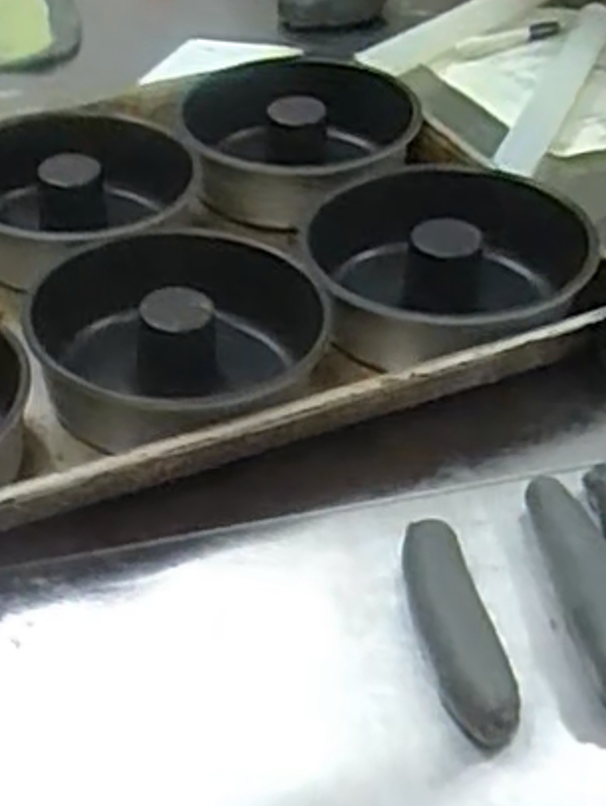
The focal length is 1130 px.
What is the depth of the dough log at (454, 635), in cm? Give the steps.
Edge pixels: (412, 522), (502, 748)
Real size ≈ 11.7 cm
Size in the image = √((502 - 412)² + (748 - 522)²) = 243 px
Depth = focal length · real size / size in the image = 1130 · 11.7 / 243 = 54.4 cm
